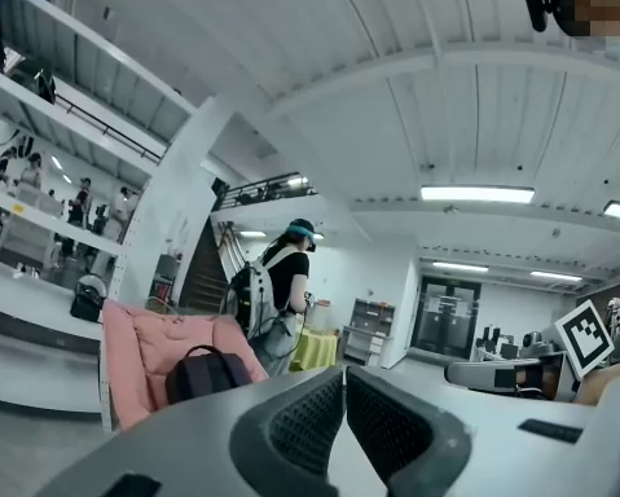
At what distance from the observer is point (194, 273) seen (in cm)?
398.5

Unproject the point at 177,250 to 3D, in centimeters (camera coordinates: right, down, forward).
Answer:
(-241.6, -0.3, 332.6)

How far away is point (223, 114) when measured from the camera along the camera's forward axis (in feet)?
5.142

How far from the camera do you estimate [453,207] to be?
200.8cm

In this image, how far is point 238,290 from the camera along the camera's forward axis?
1.080m

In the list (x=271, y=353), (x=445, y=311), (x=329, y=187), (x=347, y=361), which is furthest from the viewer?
(x=445, y=311)

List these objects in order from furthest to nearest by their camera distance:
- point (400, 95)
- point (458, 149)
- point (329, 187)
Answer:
point (329, 187) → point (458, 149) → point (400, 95)

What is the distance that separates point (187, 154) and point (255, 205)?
3.883 metres

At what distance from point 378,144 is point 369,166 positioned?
0.409 metres

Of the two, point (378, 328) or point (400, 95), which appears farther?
point (378, 328)

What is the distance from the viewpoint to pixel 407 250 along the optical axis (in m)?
3.729

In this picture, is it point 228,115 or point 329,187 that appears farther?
point 329,187

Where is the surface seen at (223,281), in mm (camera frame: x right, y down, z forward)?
(-2070, 750, 4496)

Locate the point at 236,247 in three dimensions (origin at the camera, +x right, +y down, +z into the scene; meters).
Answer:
(-2.030, -0.036, 5.331)

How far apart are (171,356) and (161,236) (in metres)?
1.044

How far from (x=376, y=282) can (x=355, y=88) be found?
3.309 m

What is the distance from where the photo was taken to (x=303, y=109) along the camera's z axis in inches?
75.40

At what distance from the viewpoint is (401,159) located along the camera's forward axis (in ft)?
6.823

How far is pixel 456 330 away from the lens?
431.3 centimetres

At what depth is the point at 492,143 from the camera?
1291 mm

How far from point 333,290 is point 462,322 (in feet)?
13.102

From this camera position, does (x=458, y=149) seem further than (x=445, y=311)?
No

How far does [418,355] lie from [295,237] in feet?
18.297
